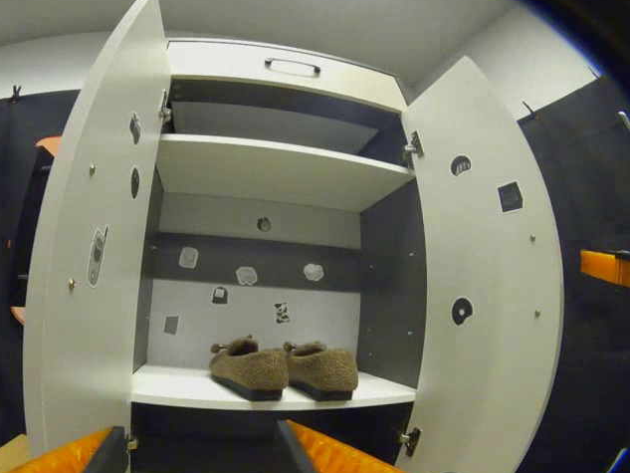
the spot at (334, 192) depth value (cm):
74.8
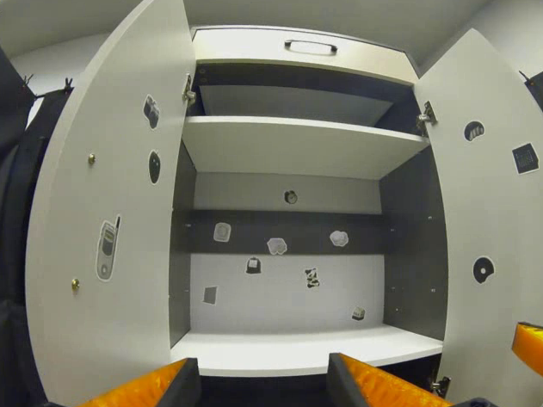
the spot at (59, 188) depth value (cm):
13.4
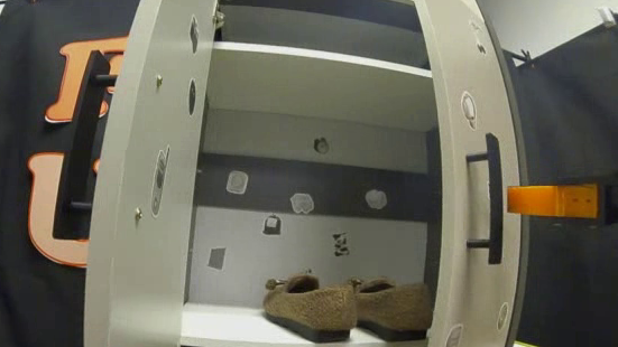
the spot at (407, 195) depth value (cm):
81.5
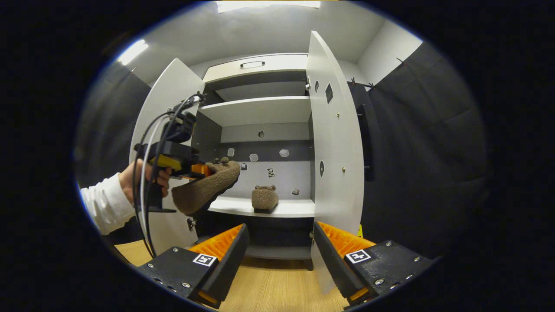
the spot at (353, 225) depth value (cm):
14.6
